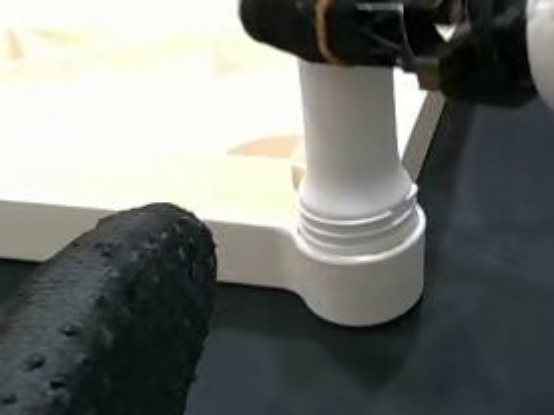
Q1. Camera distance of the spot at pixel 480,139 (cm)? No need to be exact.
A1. Depth: 49 centimetres.

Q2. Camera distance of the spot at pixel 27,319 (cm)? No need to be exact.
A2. Depth: 7 centimetres.

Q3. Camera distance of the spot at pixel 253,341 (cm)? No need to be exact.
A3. Depth: 35 centimetres.

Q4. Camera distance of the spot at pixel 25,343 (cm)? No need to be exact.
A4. Depth: 7 centimetres.

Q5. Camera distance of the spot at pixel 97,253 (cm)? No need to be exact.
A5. Depth: 8 centimetres.

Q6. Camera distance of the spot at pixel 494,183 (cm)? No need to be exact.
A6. Depth: 44 centimetres.

